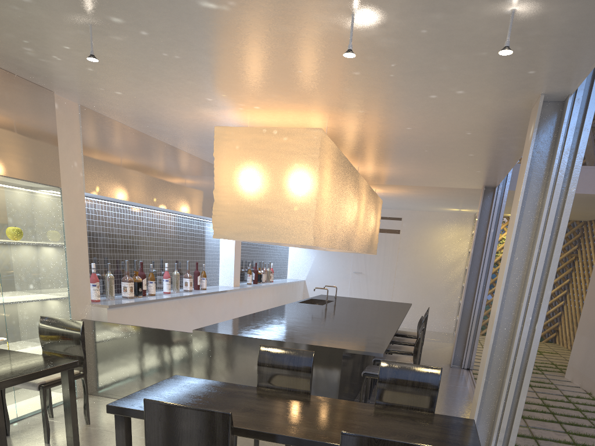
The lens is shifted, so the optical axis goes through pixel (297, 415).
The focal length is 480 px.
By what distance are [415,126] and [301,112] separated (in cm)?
46

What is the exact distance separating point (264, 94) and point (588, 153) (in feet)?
10.2

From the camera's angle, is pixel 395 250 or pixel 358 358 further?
pixel 395 250

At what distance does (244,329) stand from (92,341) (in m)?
0.71

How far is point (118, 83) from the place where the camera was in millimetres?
1666

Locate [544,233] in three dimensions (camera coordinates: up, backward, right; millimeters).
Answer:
(587, -1546, 800)

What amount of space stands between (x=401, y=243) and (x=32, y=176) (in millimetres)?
4093

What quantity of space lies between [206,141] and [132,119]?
438 mm

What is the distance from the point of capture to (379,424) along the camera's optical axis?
1.22m

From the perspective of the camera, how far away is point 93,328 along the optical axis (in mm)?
2175

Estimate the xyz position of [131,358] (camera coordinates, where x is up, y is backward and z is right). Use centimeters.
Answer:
(26, -217, -76)

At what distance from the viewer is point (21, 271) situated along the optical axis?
1807 millimetres

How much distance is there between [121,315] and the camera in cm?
232

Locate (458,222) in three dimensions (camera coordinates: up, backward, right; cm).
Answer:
(200, -496, 167)

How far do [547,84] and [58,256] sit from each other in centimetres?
183

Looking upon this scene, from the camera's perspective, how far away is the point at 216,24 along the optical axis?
1.16 m

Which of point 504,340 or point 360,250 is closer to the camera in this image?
point 504,340

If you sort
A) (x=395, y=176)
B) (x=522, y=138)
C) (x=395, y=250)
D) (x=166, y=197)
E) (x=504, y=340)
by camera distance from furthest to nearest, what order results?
(x=395, y=250)
(x=395, y=176)
(x=166, y=197)
(x=522, y=138)
(x=504, y=340)

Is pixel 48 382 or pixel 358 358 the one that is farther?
pixel 358 358

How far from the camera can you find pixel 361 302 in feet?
12.7

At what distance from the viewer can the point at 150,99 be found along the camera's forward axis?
1.81 meters

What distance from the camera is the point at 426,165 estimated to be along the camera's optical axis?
2.65 metres

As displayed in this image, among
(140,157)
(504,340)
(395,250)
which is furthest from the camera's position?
(395,250)
